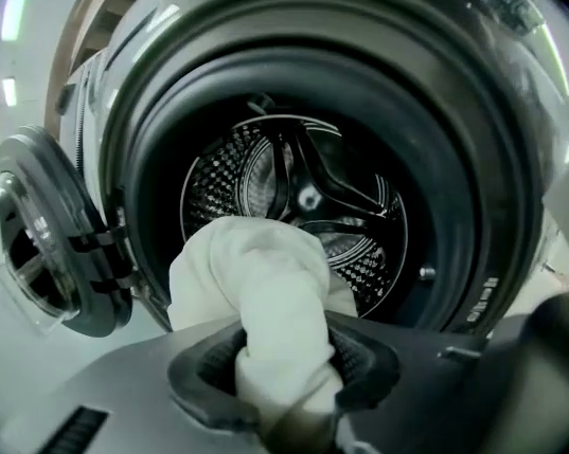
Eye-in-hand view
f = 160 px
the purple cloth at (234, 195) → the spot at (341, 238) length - No purple cloth in this image.
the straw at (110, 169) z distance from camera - Not in view.
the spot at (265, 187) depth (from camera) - 56.6 cm.
